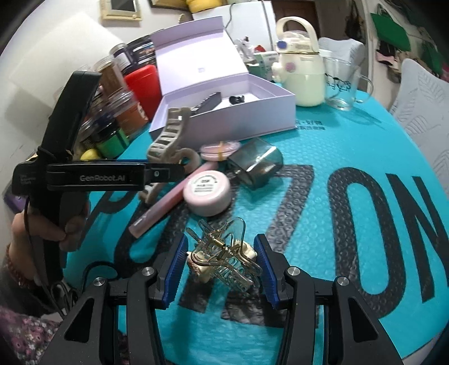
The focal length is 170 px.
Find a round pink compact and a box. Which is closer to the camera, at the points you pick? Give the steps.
Round pink compact: at (206, 193), depth: about 16.5 cm
Box: at (200, 62), depth: about 35.9 cm
Compare the depths: 16.5 < 35.9
Closer to the camera: round pink compact
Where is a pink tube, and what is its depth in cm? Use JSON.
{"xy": [173, 196], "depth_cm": 18.6}
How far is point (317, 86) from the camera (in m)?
0.249
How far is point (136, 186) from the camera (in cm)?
11.7
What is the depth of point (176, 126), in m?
0.194
